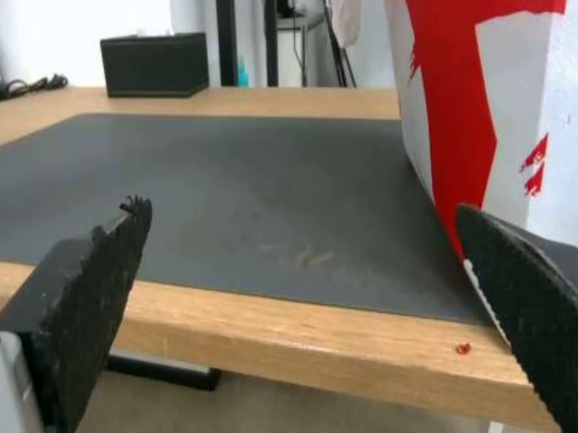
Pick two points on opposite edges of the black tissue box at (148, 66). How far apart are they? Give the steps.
Real span ≈ 22.8 cm
Endpoints: (103, 69), (206, 63)
Span in the image = √((206 − 103)² + (69 − 63)²) = 103 px
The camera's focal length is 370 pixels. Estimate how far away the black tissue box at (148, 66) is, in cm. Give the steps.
Distance = focal length × real span / span in the image = 370 × 22.8 / 103 = 81.9 cm
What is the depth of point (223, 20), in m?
0.991
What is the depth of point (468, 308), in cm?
24.8
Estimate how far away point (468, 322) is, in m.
0.239
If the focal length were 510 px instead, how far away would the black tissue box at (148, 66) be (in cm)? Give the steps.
Distance = focal length × real span / span in the image = 510 × 22.8 / 103 = 112.9 cm
